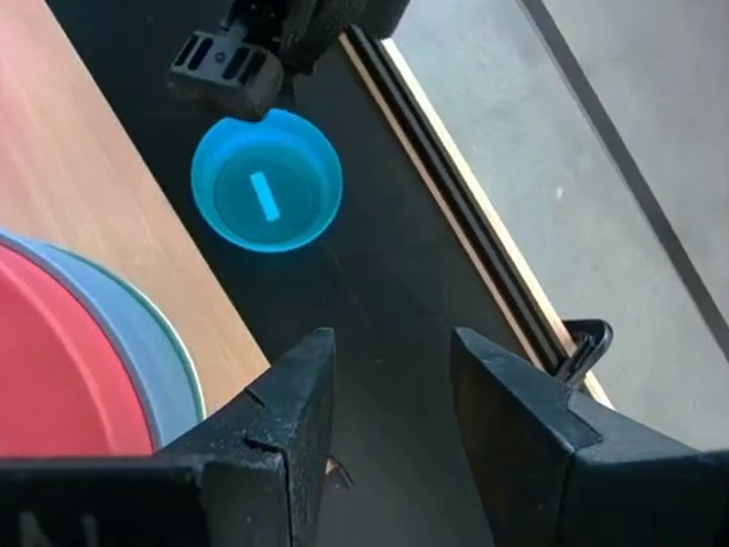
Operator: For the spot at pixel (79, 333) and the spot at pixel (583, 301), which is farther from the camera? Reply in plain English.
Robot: The spot at pixel (583, 301), I'd say.
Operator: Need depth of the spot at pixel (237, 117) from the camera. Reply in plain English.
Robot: It's roughly 27 centimeters from the lens.
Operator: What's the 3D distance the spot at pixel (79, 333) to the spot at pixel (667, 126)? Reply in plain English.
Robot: Around 210 centimeters.
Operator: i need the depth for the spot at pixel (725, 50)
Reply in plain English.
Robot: 192 centimeters.
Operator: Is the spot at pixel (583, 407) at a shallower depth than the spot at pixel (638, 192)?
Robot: Yes.
